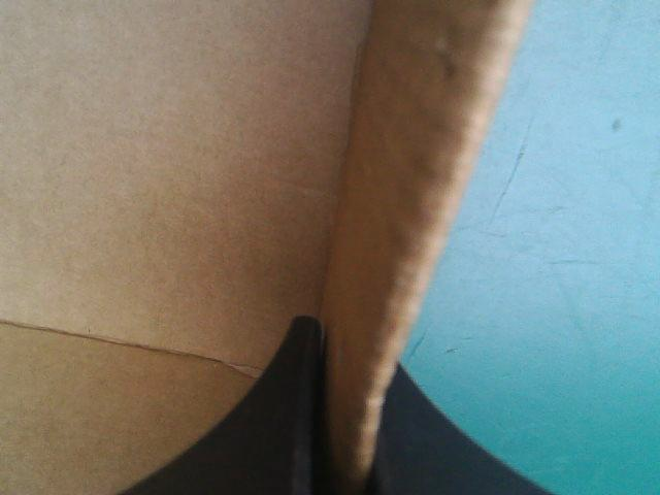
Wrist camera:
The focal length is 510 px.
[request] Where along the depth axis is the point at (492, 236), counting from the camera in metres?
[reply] ~0.201m
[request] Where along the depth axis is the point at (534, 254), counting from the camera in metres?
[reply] ~0.203m
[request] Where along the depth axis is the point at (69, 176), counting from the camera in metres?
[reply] ~0.190m
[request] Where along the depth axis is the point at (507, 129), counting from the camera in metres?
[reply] ~0.196m
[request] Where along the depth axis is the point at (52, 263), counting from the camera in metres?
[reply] ~0.194m
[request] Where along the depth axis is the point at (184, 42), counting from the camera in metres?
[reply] ~0.182m
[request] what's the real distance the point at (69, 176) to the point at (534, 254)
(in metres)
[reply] ~0.180m
